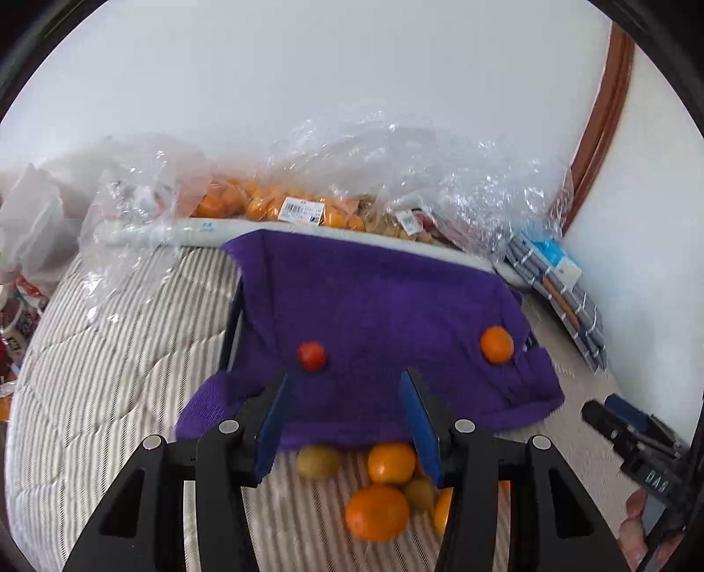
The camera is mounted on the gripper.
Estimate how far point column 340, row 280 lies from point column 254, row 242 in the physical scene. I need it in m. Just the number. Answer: 0.100
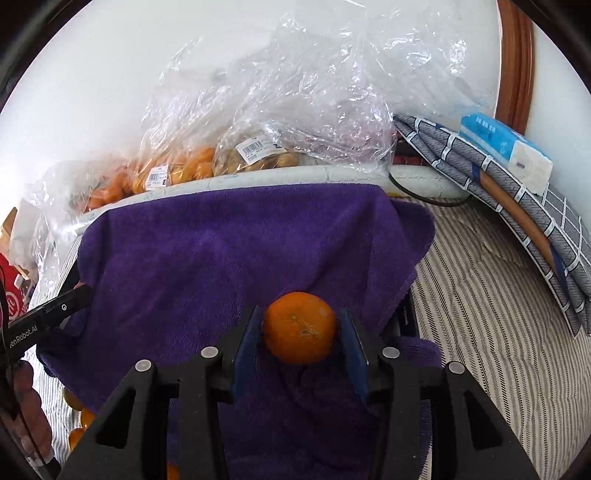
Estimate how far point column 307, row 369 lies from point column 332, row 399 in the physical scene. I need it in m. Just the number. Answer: 0.023
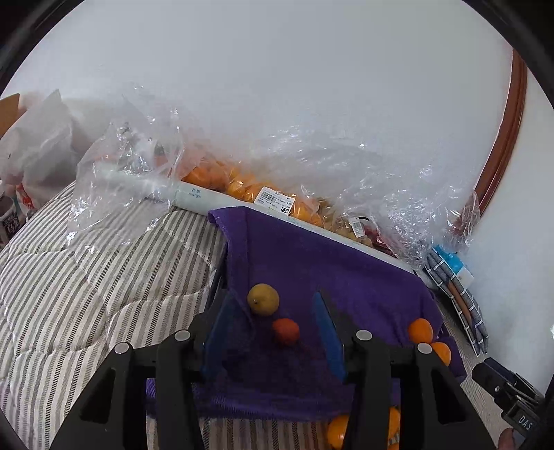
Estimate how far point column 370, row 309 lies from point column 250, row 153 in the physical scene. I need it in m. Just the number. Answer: 0.310
